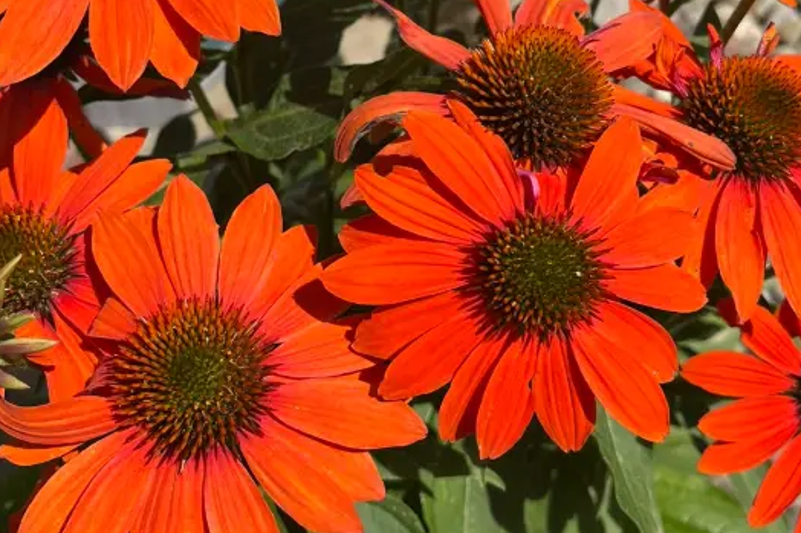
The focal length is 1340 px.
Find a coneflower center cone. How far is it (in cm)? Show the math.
Pixel: (190, 379)
Edges: (118, 417), (262, 341)
Apparent span = sqrt((262 - 118)^2 + (417 - 341)^2) = 163 px
True span: about 3.2 cm
Distance from the camera = focal length * true span / apparent span = 1340 * 3.2 / 163 = 26.3 cm
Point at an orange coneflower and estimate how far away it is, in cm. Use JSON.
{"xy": [205, 407], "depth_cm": 25.6}
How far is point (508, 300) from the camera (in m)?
0.263
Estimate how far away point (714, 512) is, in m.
0.398
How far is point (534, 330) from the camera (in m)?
0.262
